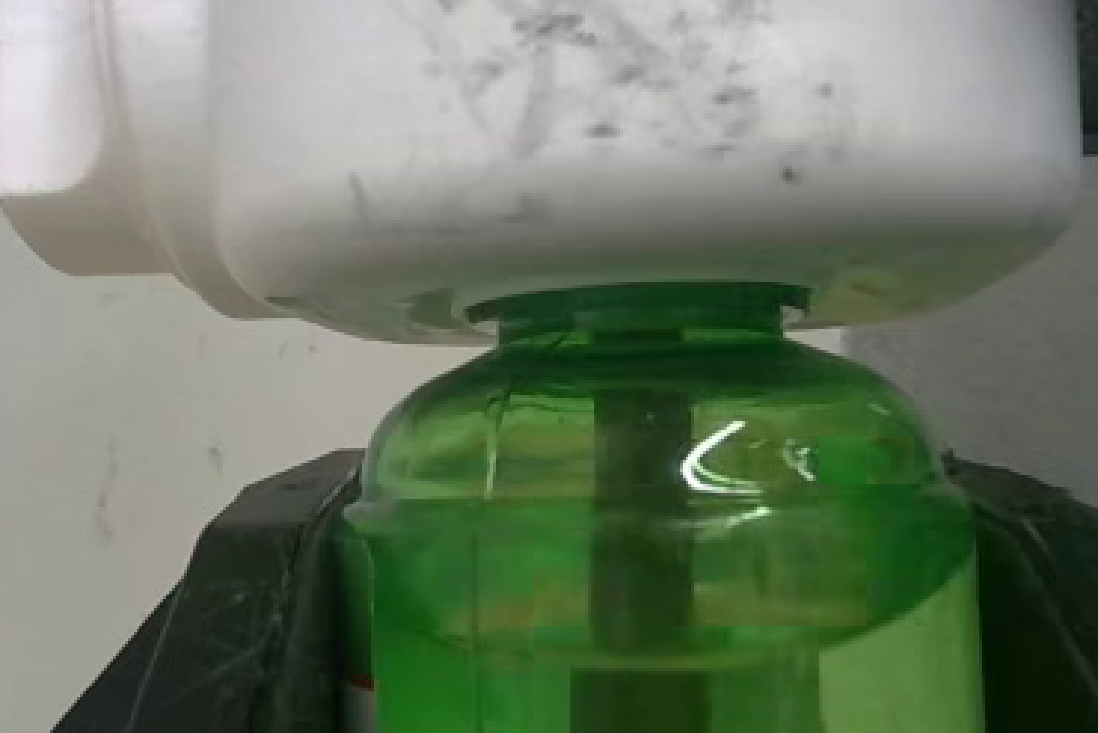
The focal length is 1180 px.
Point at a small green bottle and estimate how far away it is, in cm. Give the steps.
Position in the image: (663, 544)
Edge pixels: (352, 638), (975, 623)
Span in pixels = √((975 - 352)² + (638 - 623)²) = 623 px
Actual span ≈ 3.8 cm
Distance = focal length · actual span / span in pixels = 1180 · 3.8 / 623 = 7.2 cm
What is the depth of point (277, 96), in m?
0.060
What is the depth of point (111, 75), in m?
0.069
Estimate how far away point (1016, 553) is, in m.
0.073
